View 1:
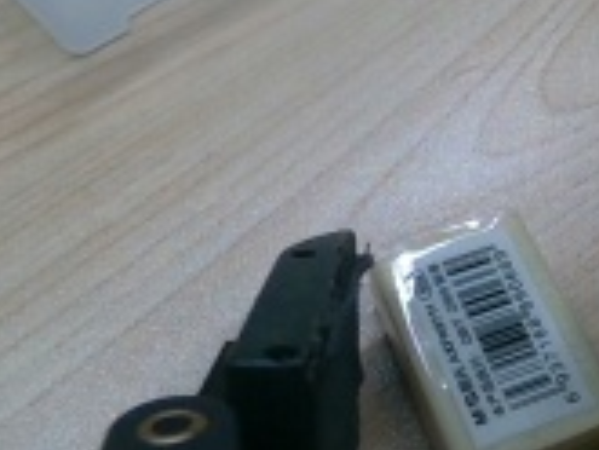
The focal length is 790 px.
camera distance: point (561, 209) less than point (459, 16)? Yes.
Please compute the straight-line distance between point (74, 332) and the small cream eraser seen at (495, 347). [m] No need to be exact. approx 0.06m
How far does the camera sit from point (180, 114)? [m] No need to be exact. Around 0.14m.
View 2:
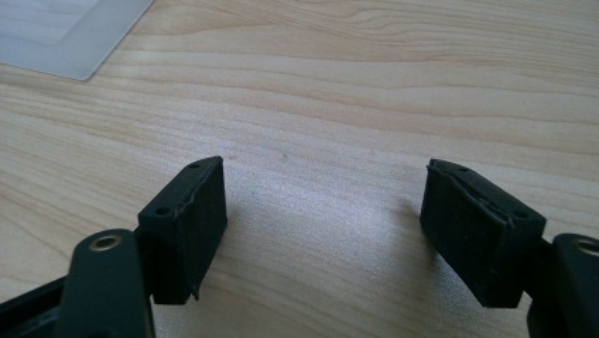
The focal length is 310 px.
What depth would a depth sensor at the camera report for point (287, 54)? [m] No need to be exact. It's about 0.14m away.
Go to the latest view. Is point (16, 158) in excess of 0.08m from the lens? Yes.
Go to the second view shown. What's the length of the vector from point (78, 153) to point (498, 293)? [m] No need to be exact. It comes to 0.14m.
